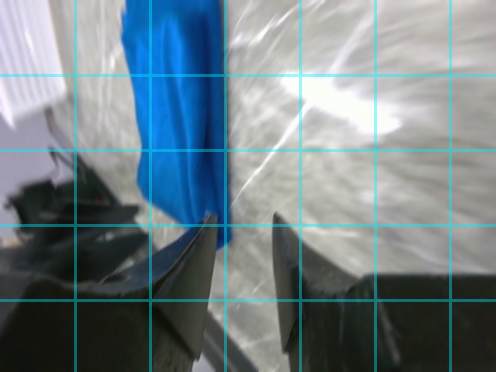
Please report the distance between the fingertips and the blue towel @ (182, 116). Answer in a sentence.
It measures 16.0 centimeters.
